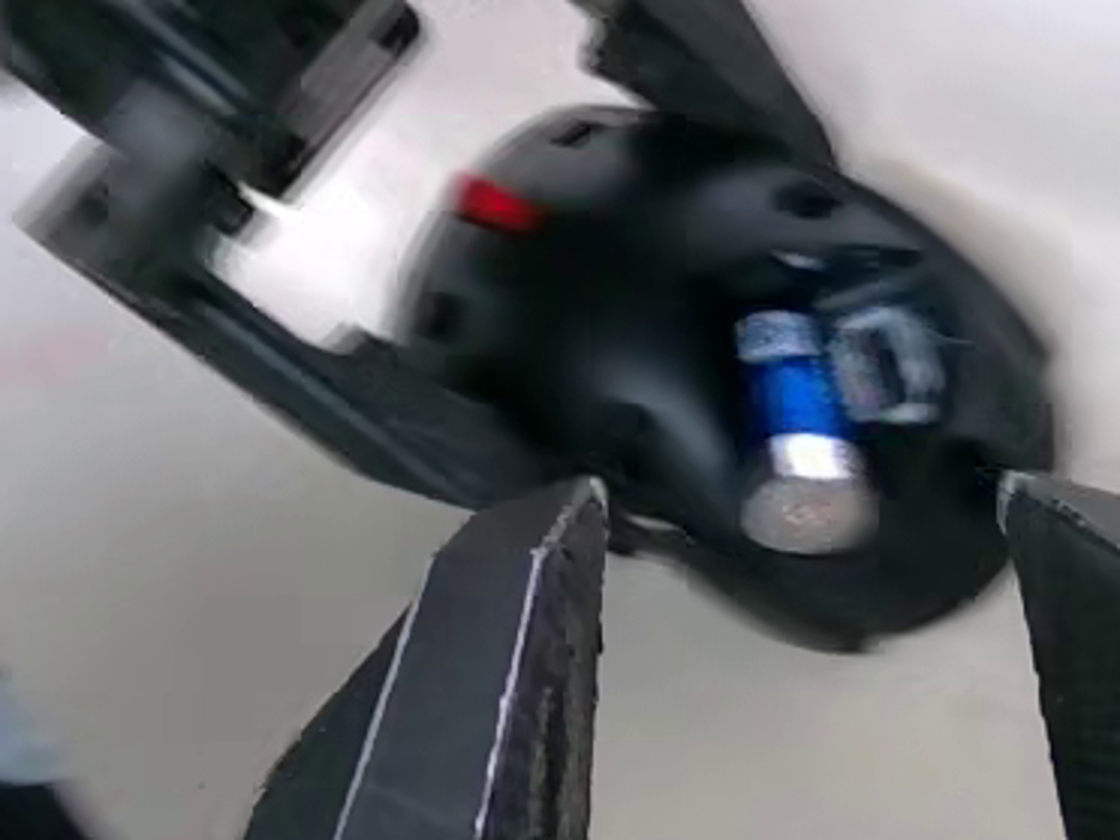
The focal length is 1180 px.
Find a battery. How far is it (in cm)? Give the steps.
Position in the image: (811, 498)
Edges: (801, 313), (809, 550)
Size in the image = √((809 - 801)² + (550 - 313)²) = 237 px
Physical size ≈ 3.1 cm
Depth = focal length × physical size / size in the image = 1180 × 3.1 / 237 = 15.4 cm
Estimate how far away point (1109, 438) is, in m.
0.17
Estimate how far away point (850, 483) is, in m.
0.15
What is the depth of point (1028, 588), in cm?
9.7
